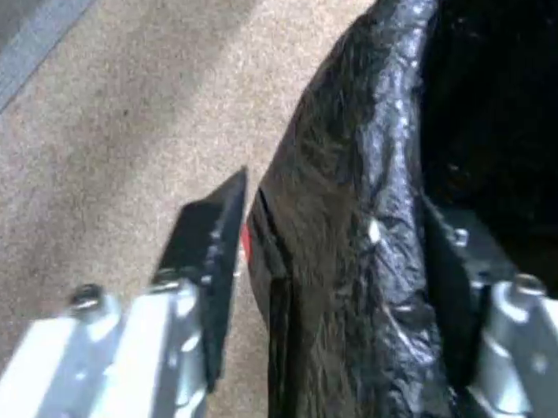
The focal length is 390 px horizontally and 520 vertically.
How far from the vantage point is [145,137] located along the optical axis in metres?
0.37

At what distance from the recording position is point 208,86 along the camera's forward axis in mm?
391

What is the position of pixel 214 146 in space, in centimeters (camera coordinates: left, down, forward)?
(6.3, -4.6, 37.8)

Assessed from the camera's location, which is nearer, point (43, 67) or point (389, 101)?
point (389, 101)

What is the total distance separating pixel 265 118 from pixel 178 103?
0.09 metres

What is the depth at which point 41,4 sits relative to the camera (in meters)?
0.35

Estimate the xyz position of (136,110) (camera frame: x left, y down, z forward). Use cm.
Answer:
(13.9, -7.3, 38.0)

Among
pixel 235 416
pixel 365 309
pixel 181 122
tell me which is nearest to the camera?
pixel 365 309

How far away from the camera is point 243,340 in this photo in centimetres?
34.9

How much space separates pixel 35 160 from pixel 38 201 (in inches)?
1.22

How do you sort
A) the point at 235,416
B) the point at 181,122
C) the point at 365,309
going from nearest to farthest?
the point at 365,309 < the point at 235,416 < the point at 181,122

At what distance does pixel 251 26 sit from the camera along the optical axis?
41.0 cm

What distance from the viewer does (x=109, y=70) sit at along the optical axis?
1.269 feet

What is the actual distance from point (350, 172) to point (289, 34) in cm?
33.9

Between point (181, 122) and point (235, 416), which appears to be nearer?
point (235, 416)

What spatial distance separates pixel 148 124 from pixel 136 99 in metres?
0.02

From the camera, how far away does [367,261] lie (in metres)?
0.09

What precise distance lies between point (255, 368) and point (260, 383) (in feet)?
0.03

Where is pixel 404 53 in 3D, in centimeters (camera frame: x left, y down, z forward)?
(-3.3, -3.1, 9.9)

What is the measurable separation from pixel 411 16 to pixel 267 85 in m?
0.30

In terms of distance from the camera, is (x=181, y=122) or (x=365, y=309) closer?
(x=365, y=309)

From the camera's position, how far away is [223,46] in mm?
402

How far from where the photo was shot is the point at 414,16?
0.10 m
